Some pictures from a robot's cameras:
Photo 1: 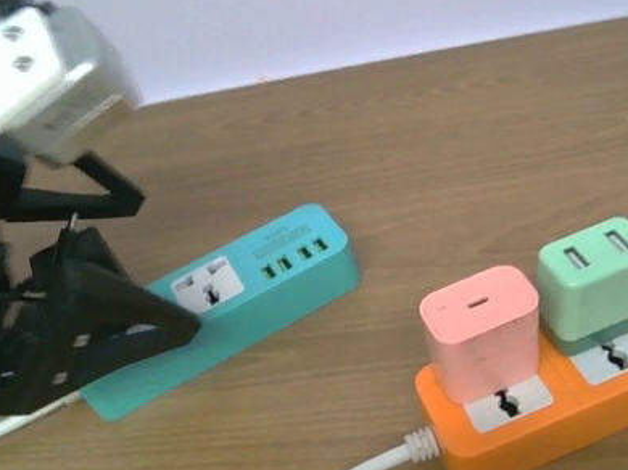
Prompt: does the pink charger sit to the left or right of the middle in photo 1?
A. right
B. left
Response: A

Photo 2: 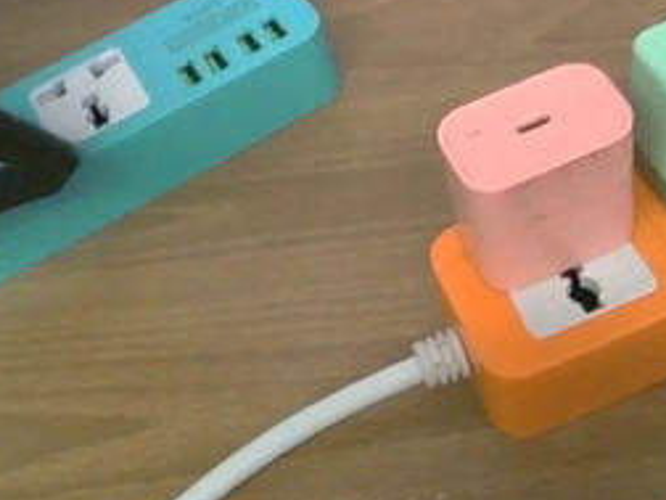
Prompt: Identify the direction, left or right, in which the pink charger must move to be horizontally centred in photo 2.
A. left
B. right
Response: A

